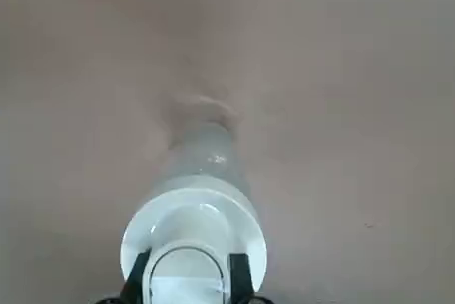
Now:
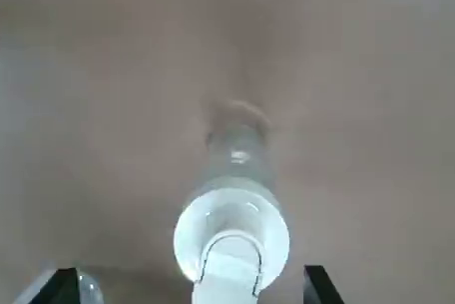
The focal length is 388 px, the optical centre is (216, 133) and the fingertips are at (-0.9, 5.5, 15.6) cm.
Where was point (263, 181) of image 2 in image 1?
[223, 175]
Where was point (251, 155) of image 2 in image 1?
[217, 154]
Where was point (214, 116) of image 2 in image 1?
[171, 120]
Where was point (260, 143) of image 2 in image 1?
[227, 137]
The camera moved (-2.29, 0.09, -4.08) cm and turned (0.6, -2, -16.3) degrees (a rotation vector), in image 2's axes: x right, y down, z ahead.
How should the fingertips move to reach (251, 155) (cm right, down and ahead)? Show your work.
Same point in image 1: (217, 154)
Lens distortion: small
With the camera's turn undone = (217, 154) rotated by (-0.6, 2, 16.3) degrees = (224, 159)
Shift in x = 224 − 251 = -27 px
Pixels from centre = 224 − 216 = 8 px
Depth = (focal length × move right − pixels from centre × move ahead) / shift = (388 × (-2.29) − 8 × (-4.08)) / (-27) = (-888.52 − (-32.64)) / (-27) = -855.88 / (-27) = 31.7 cm
Right of the camera = (x − centre x) × depth / focal length = (251 − 216) × 31.7 / 388 = 2.9 cm
Down from the camera = (y − centre y) × depth / focal length = (155 − 133) × 31.7 / 388 = 1.8 cm
From the fingertips = (right, down, depth) − fingertips = (2.9, 1.8, 31.7) − (-0.9, 5.5, 15.6) = (3.8, -3.7, 16.1) cm
Between the fingers? no
